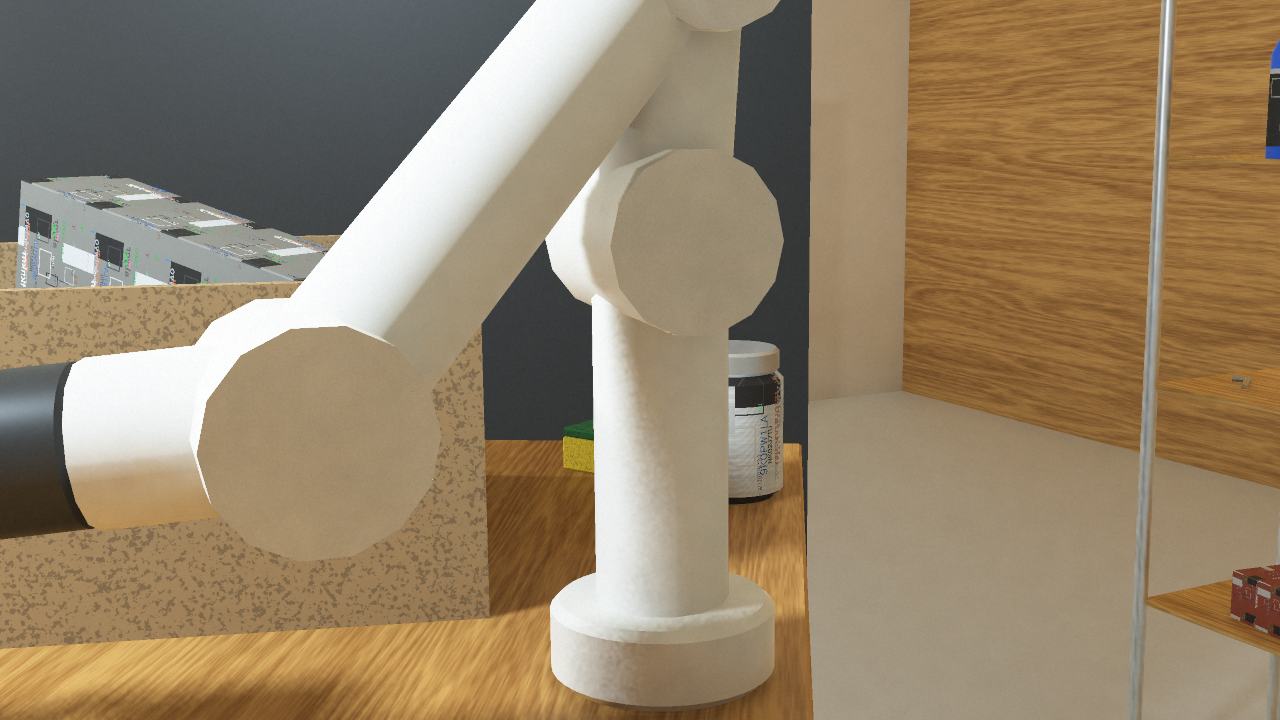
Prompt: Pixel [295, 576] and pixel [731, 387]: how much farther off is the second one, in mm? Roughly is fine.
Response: 208 millimetres

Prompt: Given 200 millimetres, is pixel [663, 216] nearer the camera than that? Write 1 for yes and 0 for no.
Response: 0

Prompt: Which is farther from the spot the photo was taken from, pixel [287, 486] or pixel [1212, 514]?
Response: Pixel [1212, 514]

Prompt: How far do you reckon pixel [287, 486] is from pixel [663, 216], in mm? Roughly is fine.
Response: 194 millimetres

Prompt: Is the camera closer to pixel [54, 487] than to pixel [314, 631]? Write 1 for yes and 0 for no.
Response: 1

